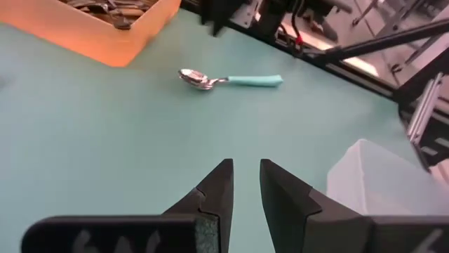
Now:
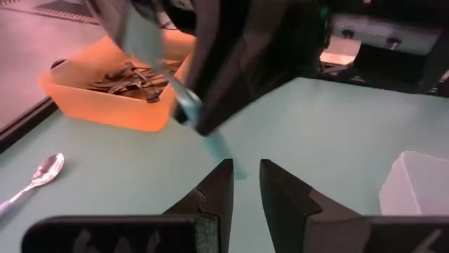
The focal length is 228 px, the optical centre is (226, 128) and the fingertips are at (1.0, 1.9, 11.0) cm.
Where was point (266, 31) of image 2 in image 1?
out of view
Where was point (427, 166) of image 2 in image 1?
[375, 156]
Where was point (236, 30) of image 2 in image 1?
out of view
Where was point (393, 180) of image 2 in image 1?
[344, 164]
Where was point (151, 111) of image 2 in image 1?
[120, 40]
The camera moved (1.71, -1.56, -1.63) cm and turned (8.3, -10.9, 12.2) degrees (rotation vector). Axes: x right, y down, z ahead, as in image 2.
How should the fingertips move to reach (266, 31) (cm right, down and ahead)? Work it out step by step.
Same point in image 1: out of view, so can't triangulate
Estimated depth: about 11.0 cm
Right of the camera = (x - centre x) * depth / focal length = (266 - 226) * 11.0 / 228 = 1.9 cm
Down from the camera = (y - centre y) * depth / focal length = (31 - 128) * 11.0 / 228 = -4.7 cm
Offset = (right, down, depth) - fingertips = (1.9, -4.7, 11.0) - (1.0, 1.9, 11.0) = (0.9, -6.6, 0.0) cm
Would the fingertips close on that exact spot? no
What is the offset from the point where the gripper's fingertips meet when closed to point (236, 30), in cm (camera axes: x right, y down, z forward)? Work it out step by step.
Same point in image 1: out of view, so can't triangulate
Estimated depth: about 14.4 cm
Right of the camera = (x - centre x) * depth / focal length = (236 - 226) * 14.4 / 228 = 0.6 cm
Down from the camera = (y - centre y) * depth / focal length = (30 - 128) * 14.4 / 228 = -6.2 cm
Offset = (right, down, depth) - fingertips = (0.6, -6.2, 14.4) - (1.0, 1.9, 11.0) = (-0.4, -8.1, 3.4) cm
Would the fingertips close on that exact spot? no
